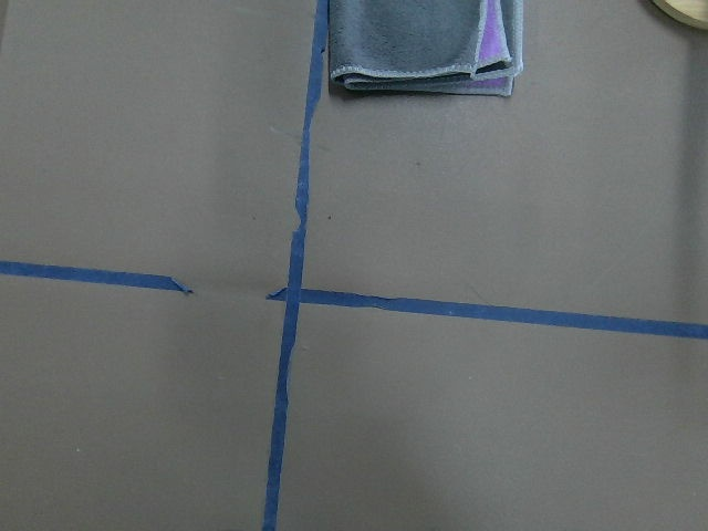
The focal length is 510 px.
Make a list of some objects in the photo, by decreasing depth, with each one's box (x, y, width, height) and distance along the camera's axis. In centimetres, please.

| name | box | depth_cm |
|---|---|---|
| blue tape strip | [0, 261, 191, 32] | 37.6 |
| blue tape strip | [262, 0, 67, 531] | 36.6 |
| blue tape strip | [268, 289, 440, 51] | 35.3 |
| gray folded cloth | [330, 0, 193, 96] | 34.9 |

